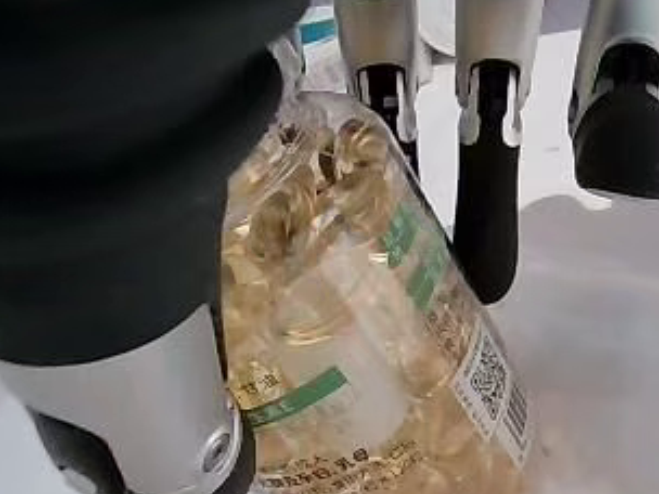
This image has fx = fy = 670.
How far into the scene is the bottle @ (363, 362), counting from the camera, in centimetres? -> 9.9 centimetres from the camera.
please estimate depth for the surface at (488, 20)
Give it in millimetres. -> Depth: 119 millimetres.
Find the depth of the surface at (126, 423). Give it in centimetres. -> The surface at (126, 423) sits about 6.7 centimetres away.
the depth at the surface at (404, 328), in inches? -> Estimated at 4.0 inches.
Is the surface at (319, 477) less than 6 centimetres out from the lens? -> No.
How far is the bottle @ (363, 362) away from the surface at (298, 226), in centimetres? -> Roughly 2.3 centimetres in a straight line.
